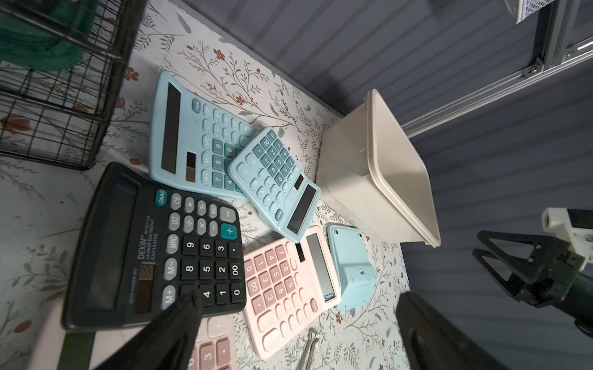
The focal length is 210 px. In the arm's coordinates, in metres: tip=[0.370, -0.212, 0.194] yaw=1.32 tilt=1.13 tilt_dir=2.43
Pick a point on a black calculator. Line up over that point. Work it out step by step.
Black calculator: at (153, 247)
Going straight down, the gripper lands at: (175, 300)
Gap right in the image ≈ -0.038 m
Gap up in the image ≈ 0.039 m
Image right, in the arm's axes = (cos(yaw), sin(yaw)) = (cos(1.32), sin(1.32)) = (0.248, 0.969)
Image up, in the arm's axes = (-sin(yaw), cos(yaw)) = (-0.969, 0.248)
Move = gap right × image right + gap up × image up = -0.038 × (0.248, 0.969) + 0.039 × (-0.969, 0.248) = (-0.047, -0.027) m
New position = tip + move = (0.370, -0.212) + (-0.047, -0.027) = (0.323, -0.239) m
Distance to move = √((-0.047)² + (-0.027)²) = 0.054 m
Lined up before moving (within 0.02 m)? 0.054 ≥ 0.02, so no
